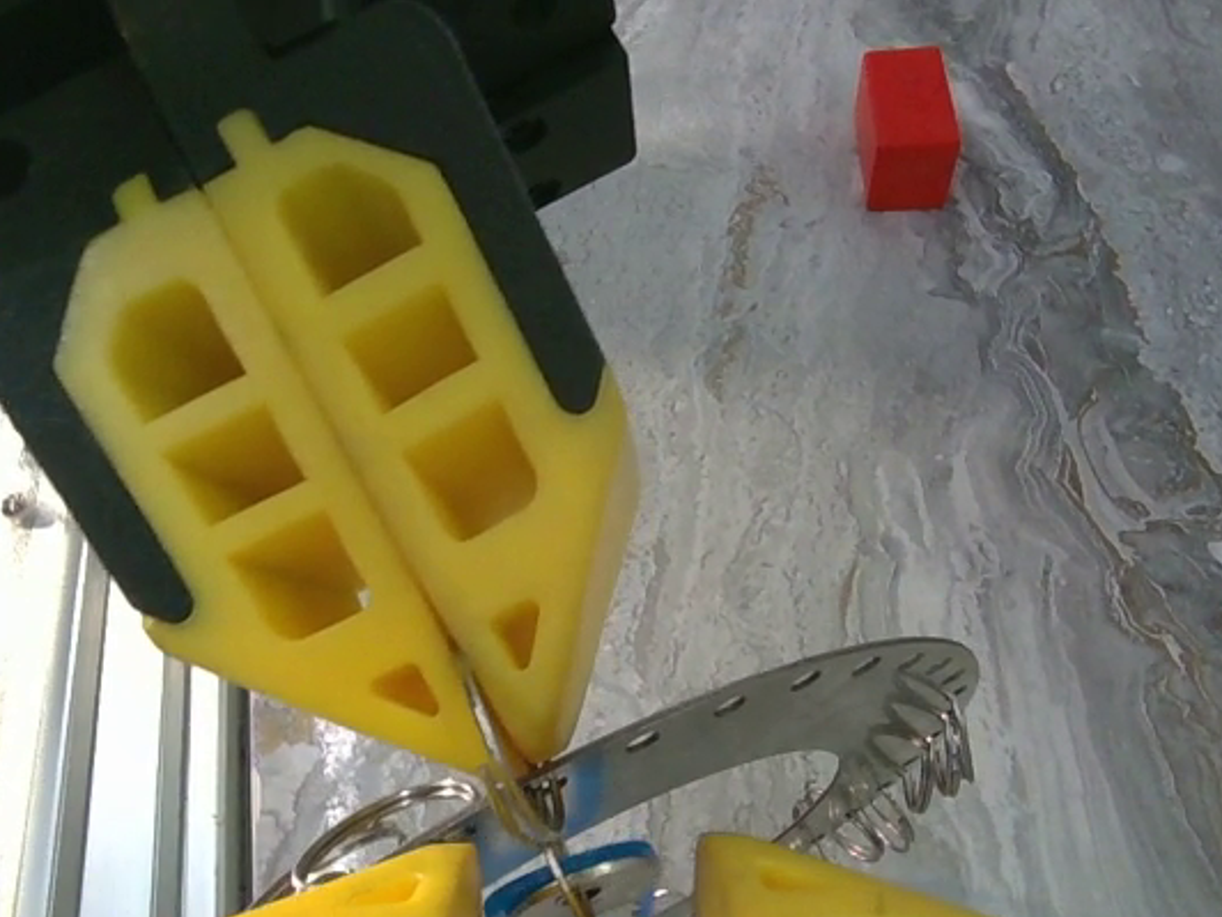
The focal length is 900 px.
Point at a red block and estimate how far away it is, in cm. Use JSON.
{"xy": [906, 104], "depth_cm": 33.0}
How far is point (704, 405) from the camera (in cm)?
30.6
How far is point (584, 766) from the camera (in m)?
0.10
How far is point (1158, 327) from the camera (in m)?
0.30
